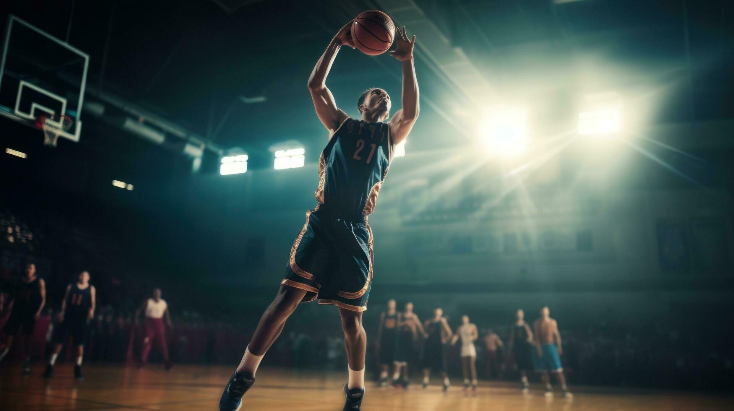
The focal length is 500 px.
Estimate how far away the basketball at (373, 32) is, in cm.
299.0
